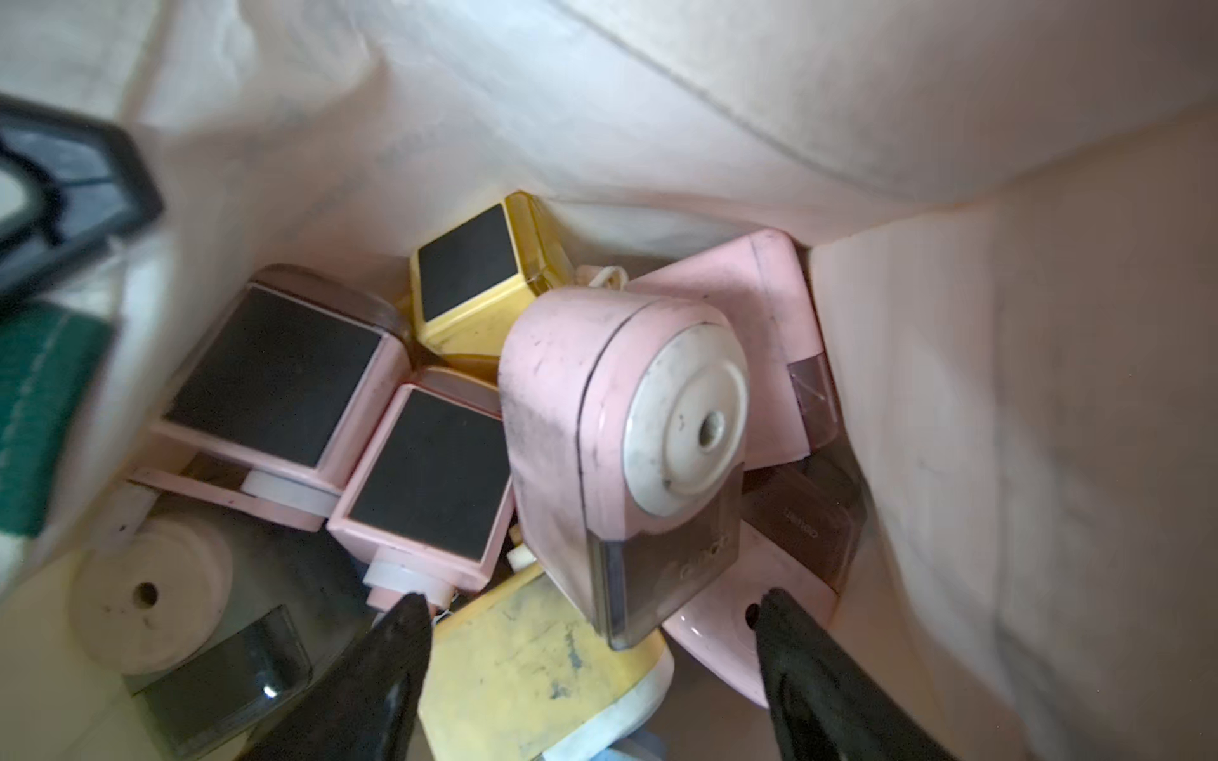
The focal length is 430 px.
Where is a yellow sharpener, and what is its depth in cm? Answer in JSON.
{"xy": [479, 273], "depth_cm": 14.9}
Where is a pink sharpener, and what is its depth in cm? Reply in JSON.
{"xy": [623, 371], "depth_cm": 8.9}
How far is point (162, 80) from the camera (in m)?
0.082
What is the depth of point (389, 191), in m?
0.143
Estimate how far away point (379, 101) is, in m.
0.113
